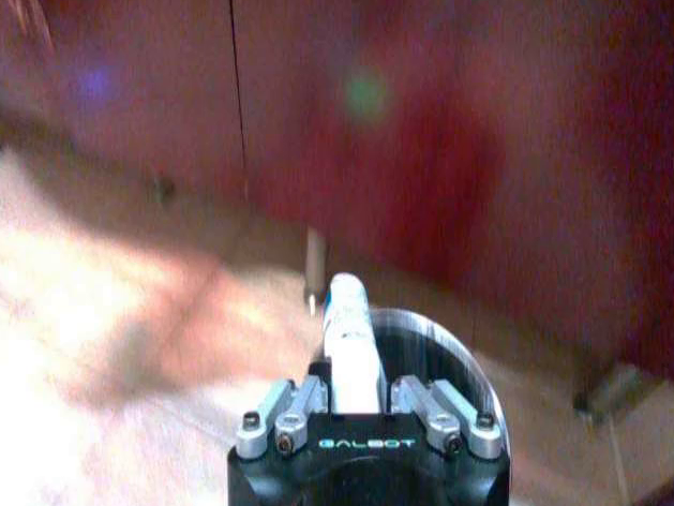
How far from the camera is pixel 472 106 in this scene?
48.6 cm

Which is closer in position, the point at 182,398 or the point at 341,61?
the point at 341,61

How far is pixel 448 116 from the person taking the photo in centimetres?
50.4

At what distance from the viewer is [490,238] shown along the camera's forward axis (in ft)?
1.862

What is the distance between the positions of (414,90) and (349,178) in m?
0.160

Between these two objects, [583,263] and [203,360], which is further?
[203,360]

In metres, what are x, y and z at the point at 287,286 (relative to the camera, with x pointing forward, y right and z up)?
(0.888, -0.125, -0.065)

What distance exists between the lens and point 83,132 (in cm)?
80.7

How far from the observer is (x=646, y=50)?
390 millimetres

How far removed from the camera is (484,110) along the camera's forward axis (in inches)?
19.02

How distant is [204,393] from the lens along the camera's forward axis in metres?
0.726

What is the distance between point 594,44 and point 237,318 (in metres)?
0.750

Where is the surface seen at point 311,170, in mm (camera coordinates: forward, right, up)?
(632, -46, 110)

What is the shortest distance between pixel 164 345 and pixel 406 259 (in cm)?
56.5

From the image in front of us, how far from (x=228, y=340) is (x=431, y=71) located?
1.993 feet

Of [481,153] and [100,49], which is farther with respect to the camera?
[100,49]

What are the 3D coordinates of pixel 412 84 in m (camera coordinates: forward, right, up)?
(0.499, 0.107, 0.180)

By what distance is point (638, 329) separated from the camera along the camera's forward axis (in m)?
0.547

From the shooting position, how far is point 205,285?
2.916 feet

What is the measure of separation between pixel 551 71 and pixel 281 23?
1.216ft

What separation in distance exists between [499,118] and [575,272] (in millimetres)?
228
